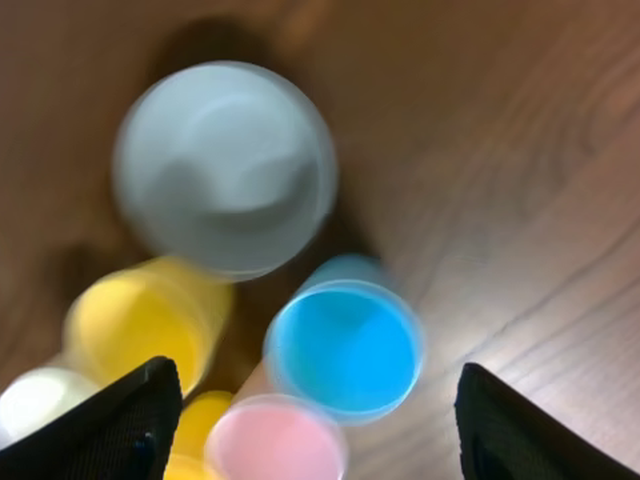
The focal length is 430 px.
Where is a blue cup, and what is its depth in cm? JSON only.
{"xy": [344, 340], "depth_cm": 23.6}
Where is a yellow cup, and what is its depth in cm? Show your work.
Location: (151, 312)
Opposite edges: (79, 297), (212, 352)
Span in the image = √((212 − 79)² + (352 − 297)²) = 144 px
Real span ≈ 7.7 cm
Depth = focal length × real span ÷ span in the image = 430 × 7.7 ÷ 144 = 23.0 cm
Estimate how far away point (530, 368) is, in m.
0.292
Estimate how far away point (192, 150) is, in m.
0.283
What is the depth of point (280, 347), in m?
0.217
